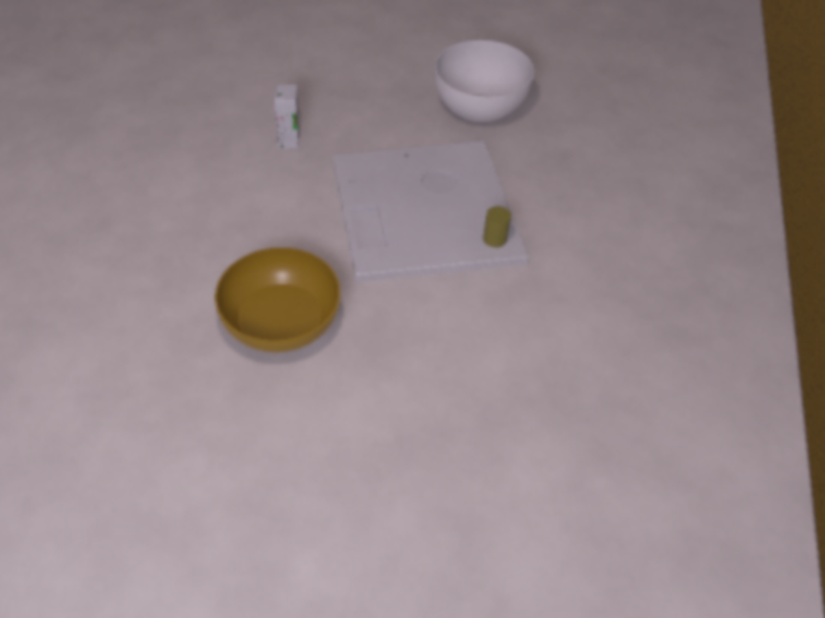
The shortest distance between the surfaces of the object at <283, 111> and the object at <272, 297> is 18.2 cm.
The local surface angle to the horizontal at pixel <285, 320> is 0°.
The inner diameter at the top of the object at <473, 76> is 10.3 cm.
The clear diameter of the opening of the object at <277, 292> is 10.5 cm.
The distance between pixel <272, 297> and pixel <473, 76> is 38.6 cm.
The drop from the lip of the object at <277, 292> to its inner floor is 3.1 cm.
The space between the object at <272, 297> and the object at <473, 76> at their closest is 26.1 cm.
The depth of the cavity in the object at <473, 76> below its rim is 5.4 cm.
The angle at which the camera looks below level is 50°.
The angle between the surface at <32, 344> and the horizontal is 0°.
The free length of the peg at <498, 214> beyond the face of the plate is 3.2 cm.
